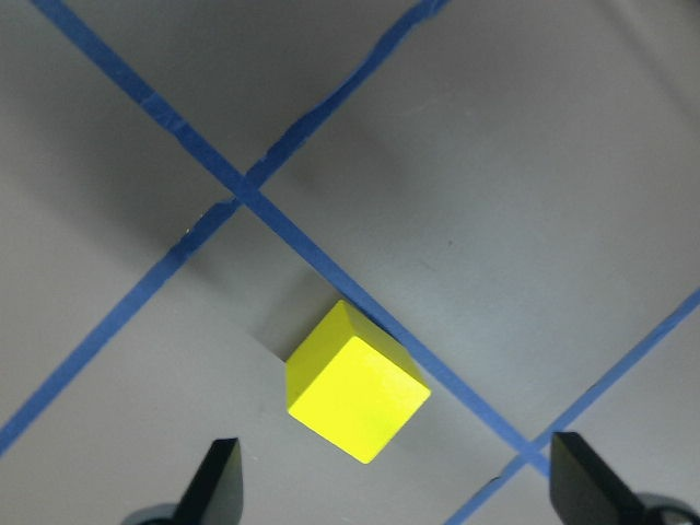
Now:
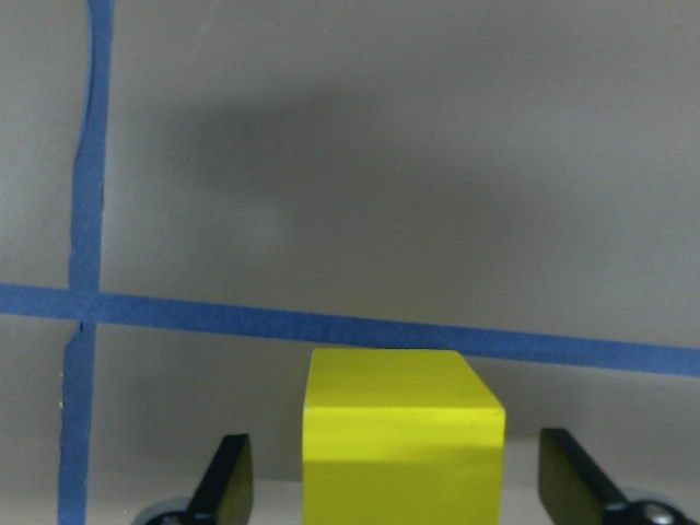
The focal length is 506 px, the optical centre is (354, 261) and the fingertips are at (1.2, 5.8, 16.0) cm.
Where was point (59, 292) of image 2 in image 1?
[237, 174]
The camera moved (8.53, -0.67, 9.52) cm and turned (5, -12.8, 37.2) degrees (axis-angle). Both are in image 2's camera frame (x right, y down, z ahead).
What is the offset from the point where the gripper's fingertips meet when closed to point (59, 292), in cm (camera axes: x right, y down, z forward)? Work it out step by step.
Same point in image 1: (237, 174)
Lens distortion: small
Corrected for the turn = (237, 174) rotated by (-5, 12.8, -37.2) degrees = (331, 268)
Shift in x = 331 − 59 = 272 px
Pixels from centre = 331 − 354 = -23 px
Depth = (focal length × move right − pixels from centre × move ahead) / shift = (506 × 8.53 − (-23) × 9.52) / 272 = (4316.18 − (-218.96)) / 272 = 4535.14 / 272 = 16.7 cm
Right of the camera = (x − centre x) × depth / focal length = (59 − 354) × 16.7 / 506 = -9.7 cm
Down from the camera = (y − centre y) × depth / focal length = (292 − 261) × 16.7 / 506 = 1.0 cm
Offset = (right, down, depth) − fingertips = (-9.7, 1.0, 16.7) − (1.2, 5.8, 16.0) = (-10.9, -4.8, 0.7) cm
Between the fingers? no
